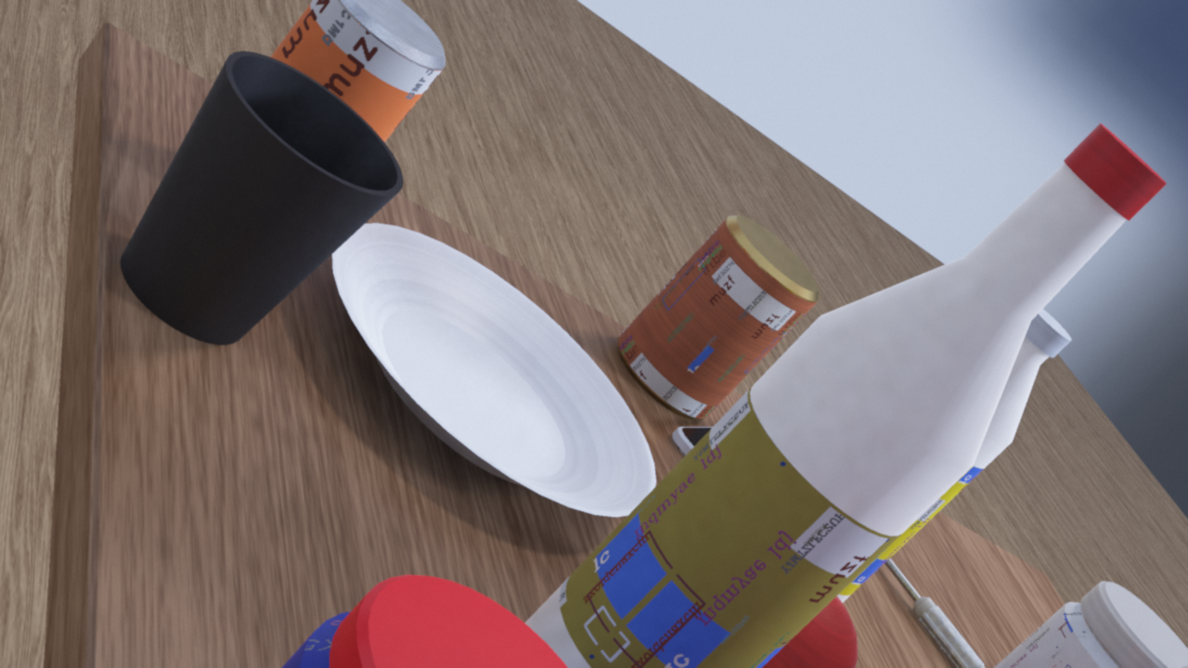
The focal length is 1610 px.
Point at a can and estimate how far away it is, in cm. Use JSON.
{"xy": [717, 318], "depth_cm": 94.6}
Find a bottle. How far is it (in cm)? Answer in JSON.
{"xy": [835, 444], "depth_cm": 55.0}
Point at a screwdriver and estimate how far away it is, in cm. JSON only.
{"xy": [938, 625], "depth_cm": 98.3}
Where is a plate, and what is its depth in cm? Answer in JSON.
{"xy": [492, 371], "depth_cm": 82.9}
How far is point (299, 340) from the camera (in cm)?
72.1
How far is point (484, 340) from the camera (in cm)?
85.0
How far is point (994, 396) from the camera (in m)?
0.558
